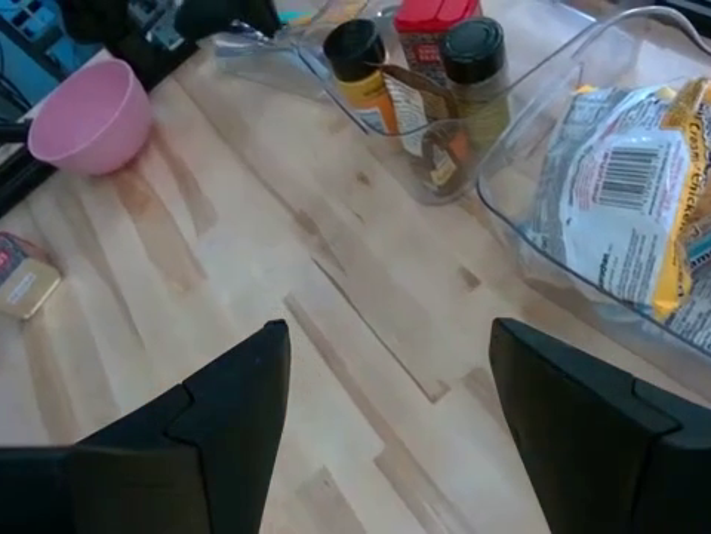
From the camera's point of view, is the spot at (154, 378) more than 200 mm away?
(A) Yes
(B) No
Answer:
(A) Yes
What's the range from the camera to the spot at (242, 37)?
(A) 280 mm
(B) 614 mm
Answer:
(B) 614 mm
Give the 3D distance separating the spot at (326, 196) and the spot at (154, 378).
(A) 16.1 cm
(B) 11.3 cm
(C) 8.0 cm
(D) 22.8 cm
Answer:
(D) 22.8 cm
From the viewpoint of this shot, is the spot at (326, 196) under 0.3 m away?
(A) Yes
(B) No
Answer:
(B) No
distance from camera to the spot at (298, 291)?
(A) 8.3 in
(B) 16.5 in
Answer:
(B) 16.5 in
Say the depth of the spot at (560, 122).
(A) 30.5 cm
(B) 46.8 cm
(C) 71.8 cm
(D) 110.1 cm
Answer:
(A) 30.5 cm
